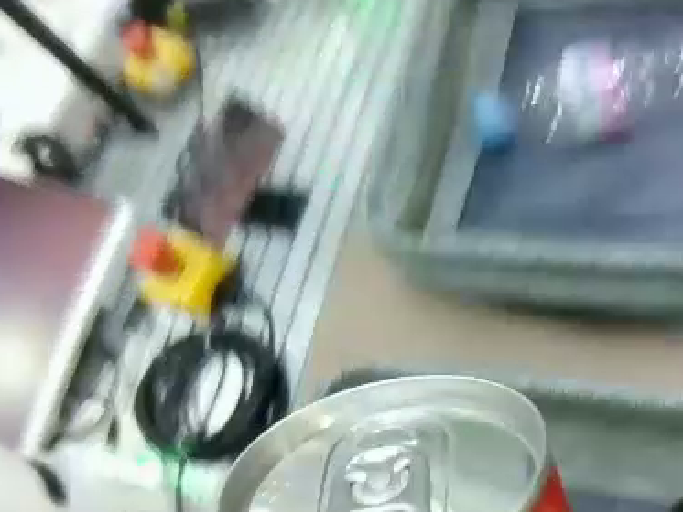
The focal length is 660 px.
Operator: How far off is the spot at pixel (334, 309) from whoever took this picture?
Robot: Around 45.1 centimetres.
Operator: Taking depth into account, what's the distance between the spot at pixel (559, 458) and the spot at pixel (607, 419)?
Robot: Around 3.7 centimetres.
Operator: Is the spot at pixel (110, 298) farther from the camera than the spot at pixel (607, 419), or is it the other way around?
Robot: The spot at pixel (110, 298).
